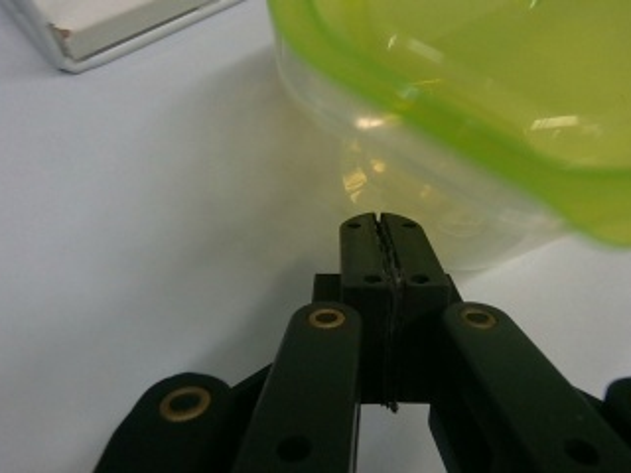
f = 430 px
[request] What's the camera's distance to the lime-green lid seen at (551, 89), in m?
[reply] 0.160 m
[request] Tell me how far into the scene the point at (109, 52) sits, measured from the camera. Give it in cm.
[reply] 14.8 cm
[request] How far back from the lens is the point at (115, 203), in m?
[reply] 0.126 m
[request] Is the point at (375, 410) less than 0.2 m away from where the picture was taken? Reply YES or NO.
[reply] YES
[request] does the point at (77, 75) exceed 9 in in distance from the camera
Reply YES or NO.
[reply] NO
